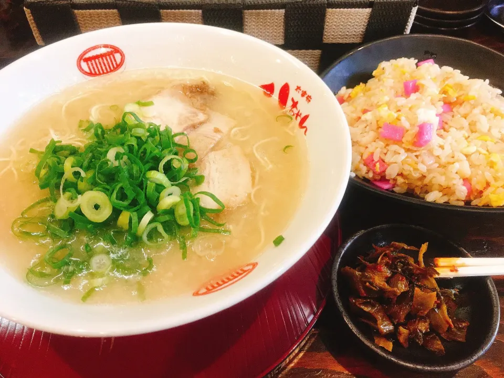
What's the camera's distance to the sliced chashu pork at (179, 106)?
31 cm
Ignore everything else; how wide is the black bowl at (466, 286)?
9 cm
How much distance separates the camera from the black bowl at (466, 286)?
27 cm
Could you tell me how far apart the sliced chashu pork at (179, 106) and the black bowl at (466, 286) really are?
20 cm
